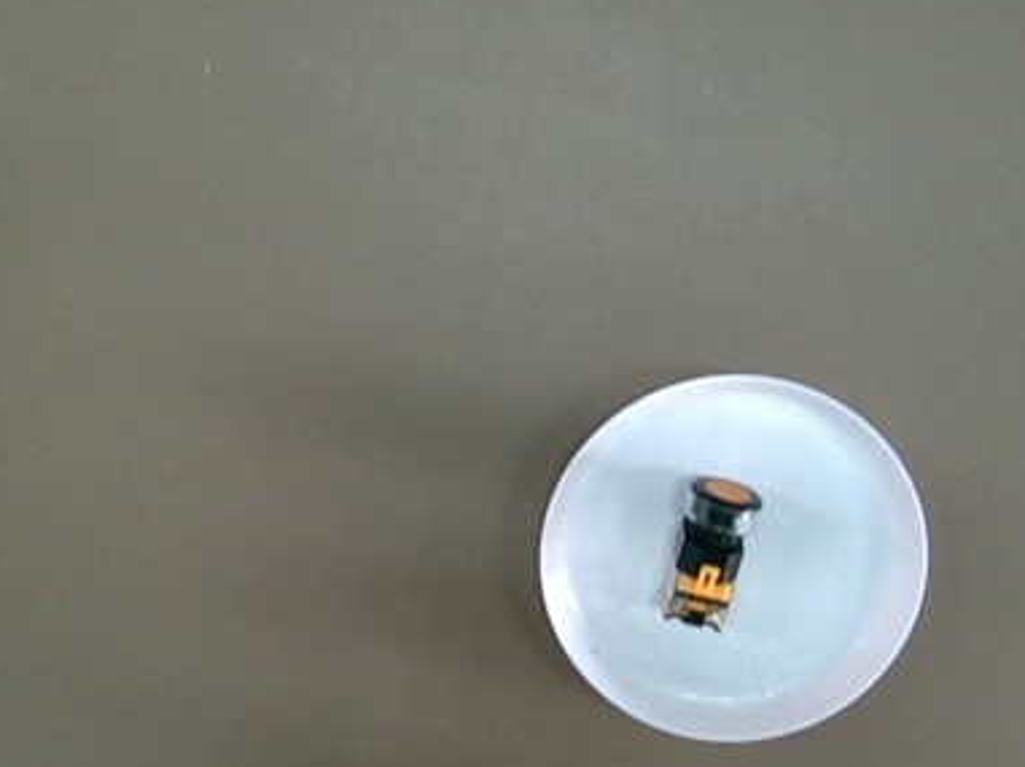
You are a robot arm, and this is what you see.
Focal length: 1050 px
Query: Do you know how wide the white plate at (832, 569) is in centimetres? Answer in JSON.
Result: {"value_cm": 18.5}
Query: At what distance from the camera does the white plate at (832, 569) appear in centimetres? Answer in JSON.
Result: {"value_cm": 50.8}
